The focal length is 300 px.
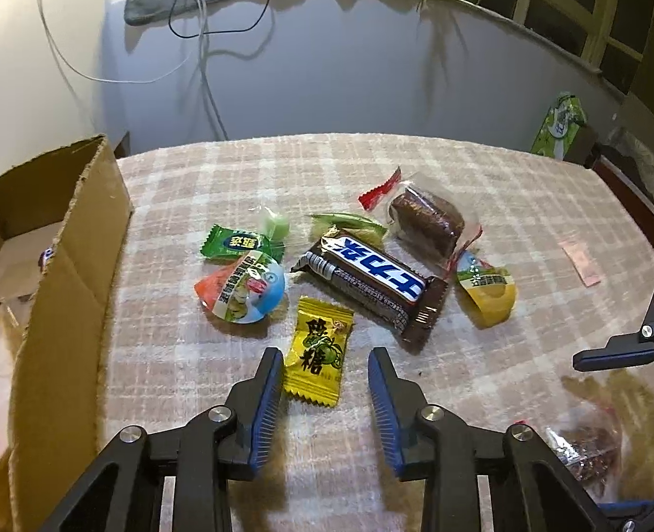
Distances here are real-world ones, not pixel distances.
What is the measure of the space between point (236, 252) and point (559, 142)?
3.103 ft

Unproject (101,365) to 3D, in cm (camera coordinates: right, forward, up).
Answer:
(-11.7, 11.9, -5.0)

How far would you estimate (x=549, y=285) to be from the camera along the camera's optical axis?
181 mm

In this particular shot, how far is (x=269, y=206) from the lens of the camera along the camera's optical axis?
0.660 feet

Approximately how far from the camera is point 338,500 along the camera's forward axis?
0.315ft

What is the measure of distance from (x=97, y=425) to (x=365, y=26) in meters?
0.712

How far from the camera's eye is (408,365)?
0.457 feet

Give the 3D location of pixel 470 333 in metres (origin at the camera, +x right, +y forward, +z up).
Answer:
(0.080, 0.153, -0.037)

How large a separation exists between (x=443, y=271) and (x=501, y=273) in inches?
1.50

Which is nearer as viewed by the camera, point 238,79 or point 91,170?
point 91,170

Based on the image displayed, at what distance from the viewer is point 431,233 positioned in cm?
16.8

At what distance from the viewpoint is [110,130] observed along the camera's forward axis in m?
0.456

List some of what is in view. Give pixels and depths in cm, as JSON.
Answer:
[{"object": "green candy", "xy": [236, 244], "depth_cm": 17.0}, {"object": "yellow jelly cup", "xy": [488, 288], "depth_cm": 15.4}, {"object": "round jelly cup", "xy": [248, 288], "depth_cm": 14.0}, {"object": "open cardboard box", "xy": [70, 266], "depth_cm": 10.0}, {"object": "yellow candy packet", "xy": [318, 354], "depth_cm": 13.2}, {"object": "pink slip", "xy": [579, 264], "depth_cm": 19.8}]

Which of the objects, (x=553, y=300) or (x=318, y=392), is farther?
(x=553, y=300)

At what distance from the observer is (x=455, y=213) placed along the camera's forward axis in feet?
0.565

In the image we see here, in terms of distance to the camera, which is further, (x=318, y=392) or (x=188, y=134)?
(x=188, y=134)

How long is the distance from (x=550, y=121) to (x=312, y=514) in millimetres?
1023

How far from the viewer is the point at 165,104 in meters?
0.530
